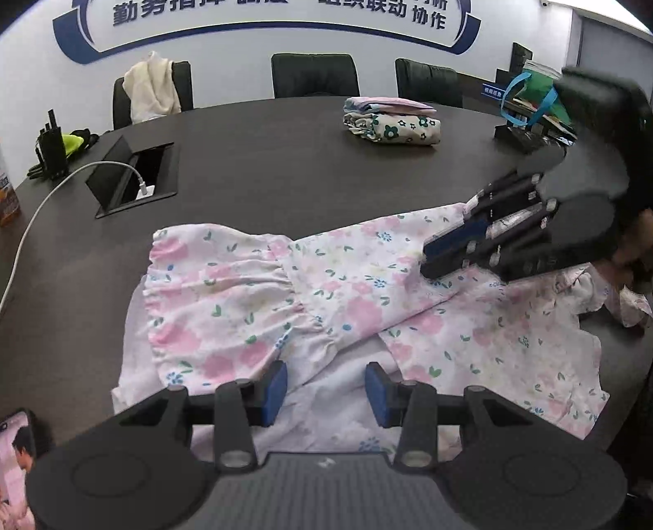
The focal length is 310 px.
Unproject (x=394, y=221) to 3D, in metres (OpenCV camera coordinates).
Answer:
(0.065, -0.043, 0.289)

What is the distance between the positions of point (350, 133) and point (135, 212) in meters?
0.440

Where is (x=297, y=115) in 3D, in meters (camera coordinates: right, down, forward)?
(-0.073, -0.386, 0.721)

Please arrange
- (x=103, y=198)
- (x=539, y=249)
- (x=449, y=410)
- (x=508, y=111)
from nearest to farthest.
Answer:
(x=449, y=410) → (x=539, y=249) → (x=103, y=198) → (x=508, y=111)

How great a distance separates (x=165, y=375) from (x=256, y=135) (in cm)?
53.7

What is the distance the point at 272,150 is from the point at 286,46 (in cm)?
207.7

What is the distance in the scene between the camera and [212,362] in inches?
5.84

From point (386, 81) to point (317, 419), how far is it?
2830 millimetres

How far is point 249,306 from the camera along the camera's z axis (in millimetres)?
182

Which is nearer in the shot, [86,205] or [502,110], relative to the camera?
[86,205]

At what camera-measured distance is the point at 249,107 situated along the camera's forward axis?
834mm

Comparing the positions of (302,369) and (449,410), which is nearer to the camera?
(449,410)

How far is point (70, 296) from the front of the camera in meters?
0.208

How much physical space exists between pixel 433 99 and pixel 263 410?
6.100 feet

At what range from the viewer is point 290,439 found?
132mm

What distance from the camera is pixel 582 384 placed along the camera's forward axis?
0.161 metres

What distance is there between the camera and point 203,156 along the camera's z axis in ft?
1.532

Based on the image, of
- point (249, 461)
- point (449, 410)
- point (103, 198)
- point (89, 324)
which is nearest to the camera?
point (249, 461)

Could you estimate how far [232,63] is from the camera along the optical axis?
1.845 m

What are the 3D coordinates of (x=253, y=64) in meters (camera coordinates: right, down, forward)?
(-0.532, -1.531, 1.910)

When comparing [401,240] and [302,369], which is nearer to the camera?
[302,369]

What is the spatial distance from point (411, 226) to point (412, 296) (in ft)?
0.319

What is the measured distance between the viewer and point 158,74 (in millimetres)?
1195
